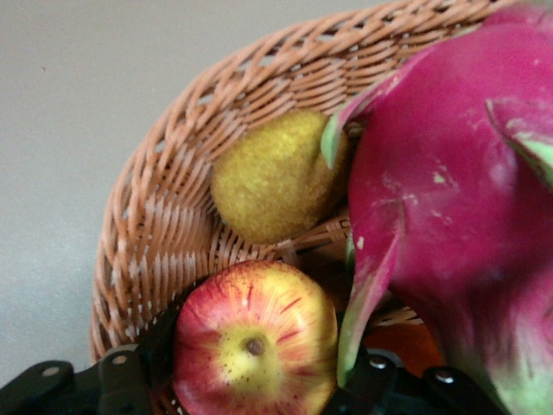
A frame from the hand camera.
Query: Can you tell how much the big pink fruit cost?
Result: No, I can't tell its price from what I see.
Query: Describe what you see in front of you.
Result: I see a woven basket on a plain grey surface, holding a red and yellow apple, a brownish-green fruit and a large pink dragon fruit with green-tipped scales. Black parts of my gripper show along the bottom edge of the view.
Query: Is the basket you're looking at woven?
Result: Yes, the basket is woven.
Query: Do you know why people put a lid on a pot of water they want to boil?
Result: A lid keeps the heat in, so the water boils faster.
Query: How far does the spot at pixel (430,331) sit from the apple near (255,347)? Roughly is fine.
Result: 7 cm
